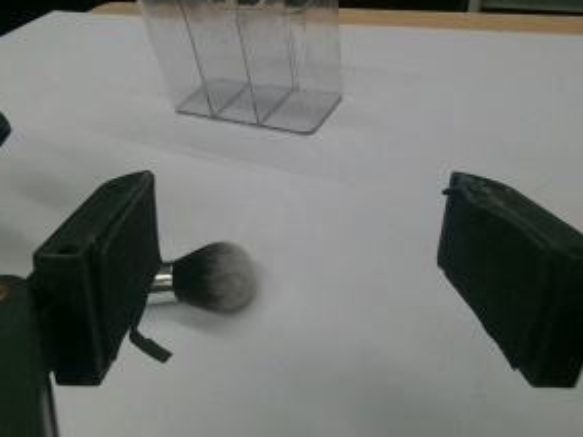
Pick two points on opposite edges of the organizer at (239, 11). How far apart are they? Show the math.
Physical size: about 13.1 cm
Edges: (155, 49), (338, 40)
Size in the image = sqrt((338 - 155)^2 + (49 - 40)^2) = 183 px
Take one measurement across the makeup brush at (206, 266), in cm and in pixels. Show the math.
Physical size: about 2.7 cm
Edges: (200, 305), (210, 244)
Size in the image = sqrt((210 - 200)^2 + (305 - 244)^2) = 62 px
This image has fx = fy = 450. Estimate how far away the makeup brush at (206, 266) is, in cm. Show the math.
Depth = focal length * physical size / size in the image = 450 * 2.7 / 62 = 19.6 cm
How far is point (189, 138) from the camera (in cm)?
33.1
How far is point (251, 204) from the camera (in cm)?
26.4
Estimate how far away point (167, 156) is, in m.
0.32
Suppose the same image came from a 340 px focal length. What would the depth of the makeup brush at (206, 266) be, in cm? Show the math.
Depth = focal length * physical size / size in the image = 340 * 2.7 / 62 = 14.8 cm
